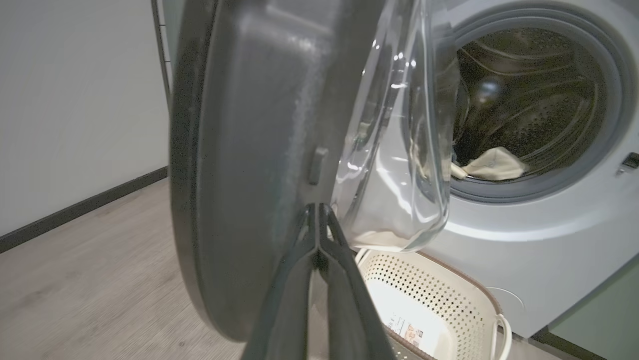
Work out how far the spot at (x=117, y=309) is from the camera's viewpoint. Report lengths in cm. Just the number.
54.3
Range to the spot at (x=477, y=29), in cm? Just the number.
36.7
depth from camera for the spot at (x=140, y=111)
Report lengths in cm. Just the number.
78.2
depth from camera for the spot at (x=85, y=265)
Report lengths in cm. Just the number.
61.7
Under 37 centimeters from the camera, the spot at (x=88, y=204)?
no
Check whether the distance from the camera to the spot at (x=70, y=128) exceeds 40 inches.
no
